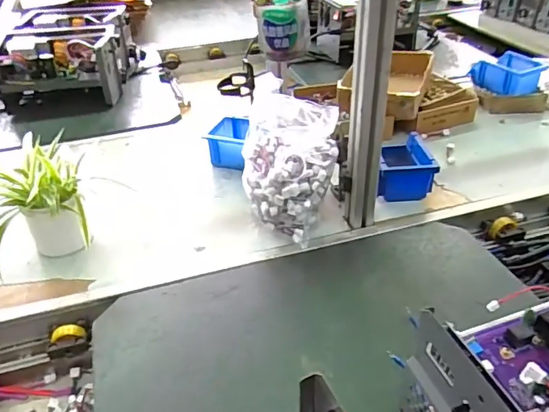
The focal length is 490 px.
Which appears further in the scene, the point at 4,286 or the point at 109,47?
the point at 109,47

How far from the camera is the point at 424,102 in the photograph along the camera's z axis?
113.6cm

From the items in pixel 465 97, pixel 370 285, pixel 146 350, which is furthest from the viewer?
pixel 465 97

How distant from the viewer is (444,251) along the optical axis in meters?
0.765

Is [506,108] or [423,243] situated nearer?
[423,243]

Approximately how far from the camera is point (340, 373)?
0.597m

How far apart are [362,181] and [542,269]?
33.0 cm

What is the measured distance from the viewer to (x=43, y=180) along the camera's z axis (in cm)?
73.1

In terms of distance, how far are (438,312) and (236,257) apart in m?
0.314

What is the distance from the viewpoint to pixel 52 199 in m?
0.704

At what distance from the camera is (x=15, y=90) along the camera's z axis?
47.62 inches

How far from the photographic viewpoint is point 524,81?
114.9 cm

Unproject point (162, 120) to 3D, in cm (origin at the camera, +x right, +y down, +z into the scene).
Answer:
(-27.4, -20.9, 120.9)

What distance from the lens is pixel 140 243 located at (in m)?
0.821

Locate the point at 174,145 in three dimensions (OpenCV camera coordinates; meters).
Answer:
(-0.227, -0.137, 1.126)

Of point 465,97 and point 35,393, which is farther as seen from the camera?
point 465,97

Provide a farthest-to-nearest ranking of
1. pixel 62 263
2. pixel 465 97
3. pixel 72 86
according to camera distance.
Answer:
pixel 72 86
pixel 465 97
pixel 62 263

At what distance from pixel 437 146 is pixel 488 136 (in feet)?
0.503

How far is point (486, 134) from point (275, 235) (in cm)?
59.1

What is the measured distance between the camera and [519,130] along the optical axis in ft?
3.760

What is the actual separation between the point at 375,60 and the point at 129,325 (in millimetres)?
489

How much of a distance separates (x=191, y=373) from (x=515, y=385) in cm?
37.9

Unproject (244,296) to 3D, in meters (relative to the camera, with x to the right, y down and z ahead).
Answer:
(-0.043, 0.129, 0.703)
